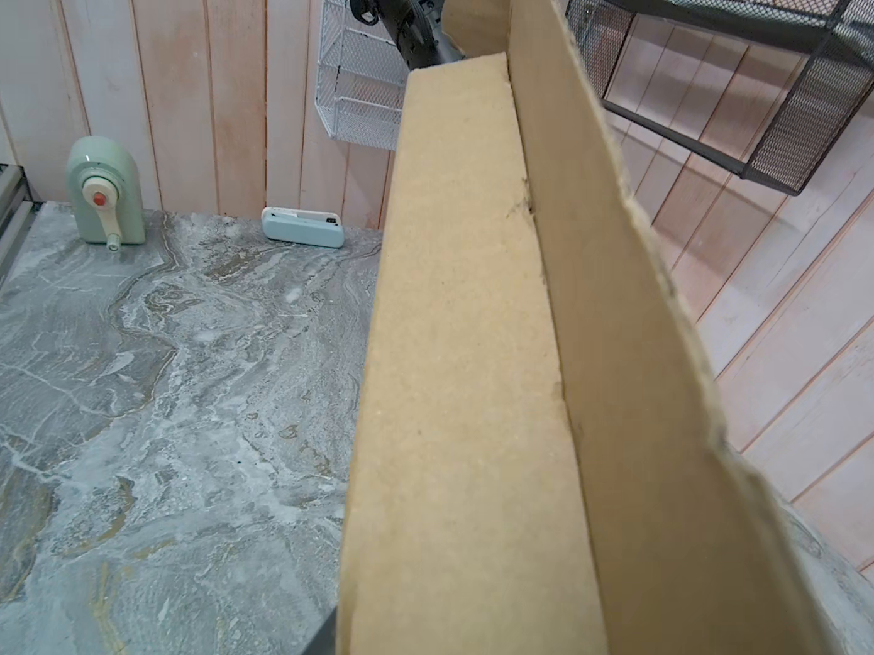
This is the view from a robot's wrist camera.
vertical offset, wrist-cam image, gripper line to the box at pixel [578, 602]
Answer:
Move 1.0 inches up.
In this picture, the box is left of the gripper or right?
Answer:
The box? right.
